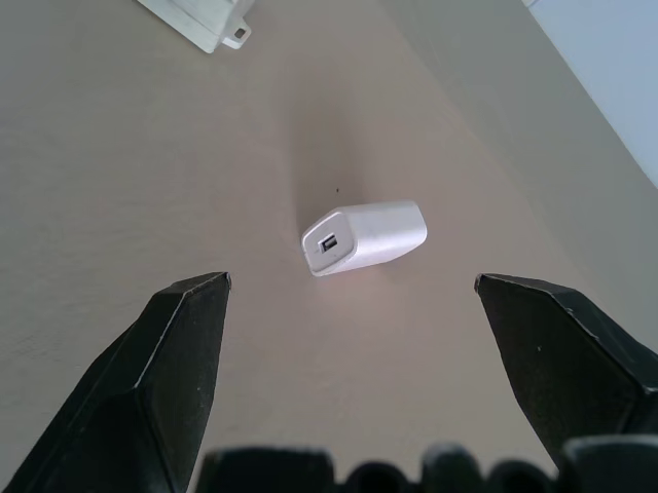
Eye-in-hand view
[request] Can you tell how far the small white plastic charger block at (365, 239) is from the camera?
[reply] About 6.8 in from the camera.
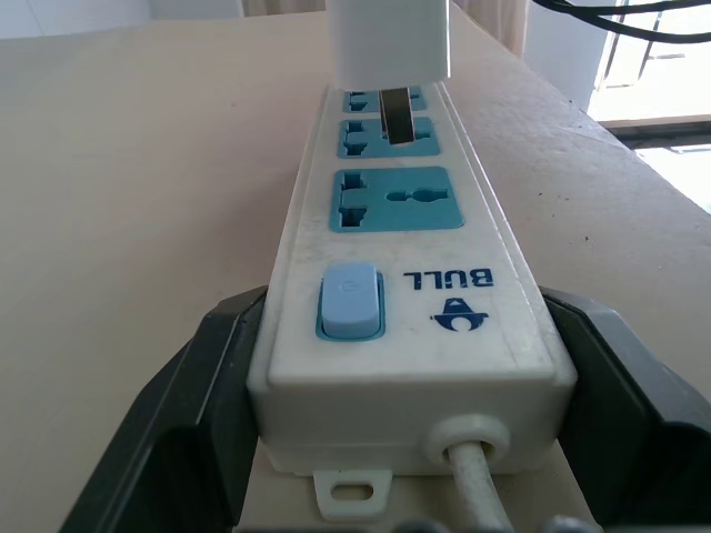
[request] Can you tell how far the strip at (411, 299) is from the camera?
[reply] About 3.4 in from the camera.
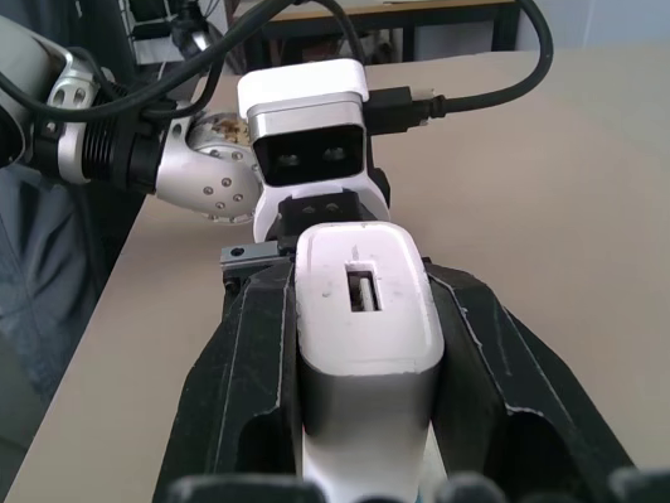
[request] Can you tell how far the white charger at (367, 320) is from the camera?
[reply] About 3.1 in from the camera.
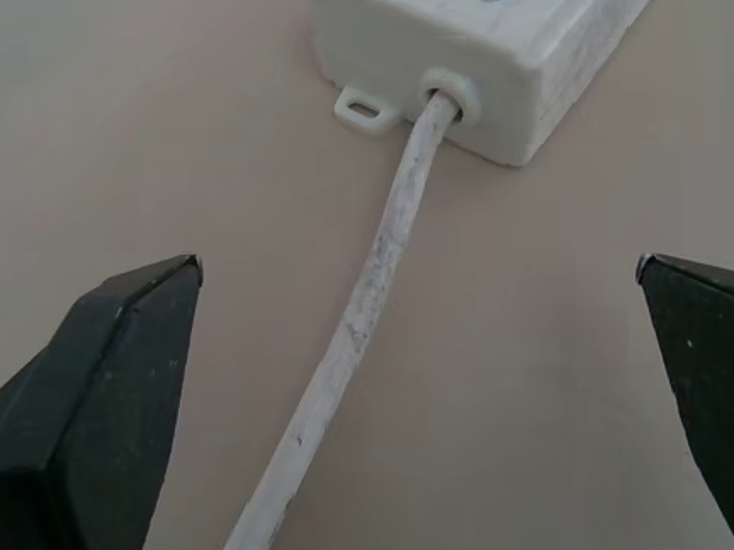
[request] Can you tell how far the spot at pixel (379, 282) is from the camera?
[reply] About 4.6 in from the camera.
